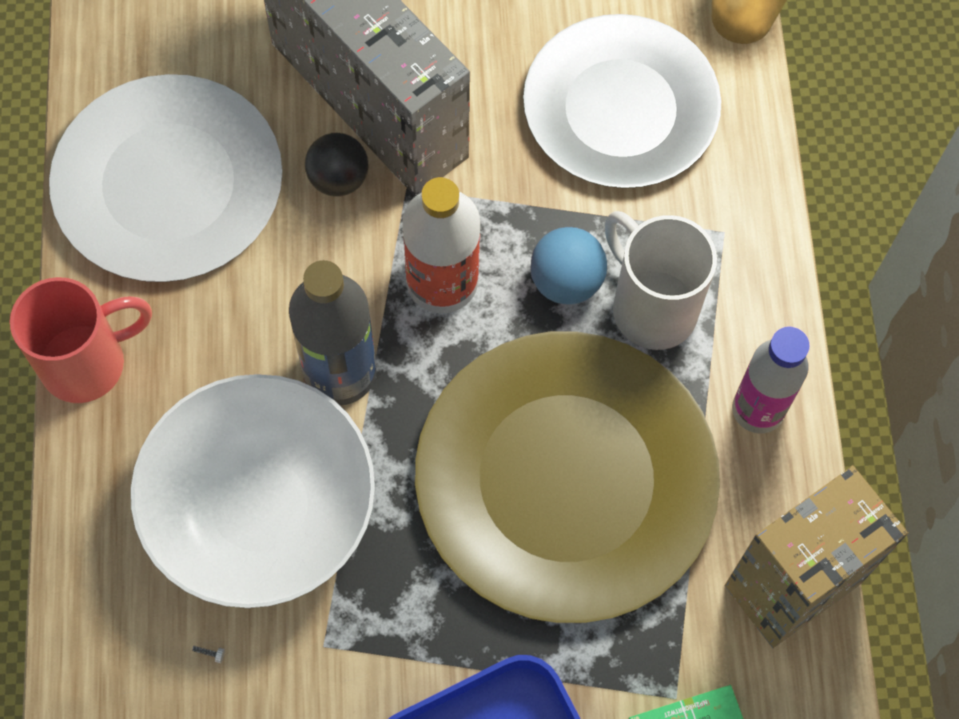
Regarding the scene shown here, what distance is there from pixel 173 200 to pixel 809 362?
0.58 meters

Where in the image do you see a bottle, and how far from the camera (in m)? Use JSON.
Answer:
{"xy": [333, 333], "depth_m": 1.315}

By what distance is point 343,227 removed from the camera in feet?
4.96

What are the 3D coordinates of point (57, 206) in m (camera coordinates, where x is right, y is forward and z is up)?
(-0.374, 1.500, 0.135)

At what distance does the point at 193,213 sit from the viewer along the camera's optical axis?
4.960ft

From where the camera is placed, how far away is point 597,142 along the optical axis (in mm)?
1543

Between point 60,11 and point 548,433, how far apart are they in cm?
61.5

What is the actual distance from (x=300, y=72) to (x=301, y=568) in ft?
1.55

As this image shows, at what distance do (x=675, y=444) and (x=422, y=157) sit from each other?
329 mm

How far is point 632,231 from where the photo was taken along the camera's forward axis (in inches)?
55.48

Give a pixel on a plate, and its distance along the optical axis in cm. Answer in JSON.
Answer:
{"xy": [622, 100], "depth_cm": 155.9}

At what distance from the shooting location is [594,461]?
1.43m

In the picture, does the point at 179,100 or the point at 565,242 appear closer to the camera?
the point at 565,242

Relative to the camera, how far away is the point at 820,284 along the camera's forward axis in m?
2.40

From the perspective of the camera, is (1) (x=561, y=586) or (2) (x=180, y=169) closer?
(1) (x=561, y=586)

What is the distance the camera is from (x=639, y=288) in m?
1.38

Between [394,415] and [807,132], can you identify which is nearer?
[394,415]

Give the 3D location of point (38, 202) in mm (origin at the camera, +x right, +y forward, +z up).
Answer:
(-632, 2430, 225)

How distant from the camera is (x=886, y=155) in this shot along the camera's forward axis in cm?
247.4
